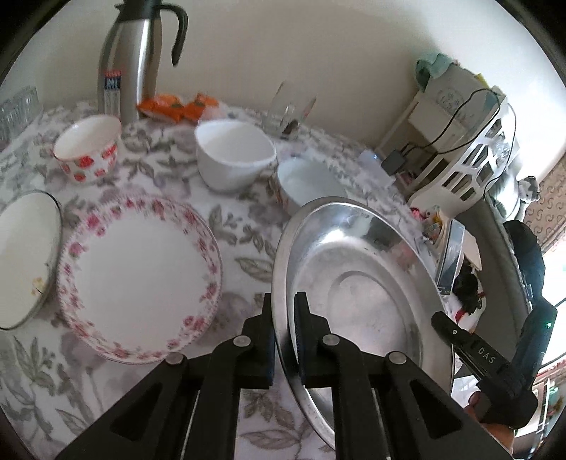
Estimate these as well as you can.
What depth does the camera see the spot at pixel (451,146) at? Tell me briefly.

Close to 16.4 inches.

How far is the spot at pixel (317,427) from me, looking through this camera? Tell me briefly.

Roughly 2.8 inches.

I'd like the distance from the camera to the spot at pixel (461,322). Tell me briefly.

Estimated at 15.0 inches.

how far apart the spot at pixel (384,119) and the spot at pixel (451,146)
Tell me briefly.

It comes to 9.9 inches.

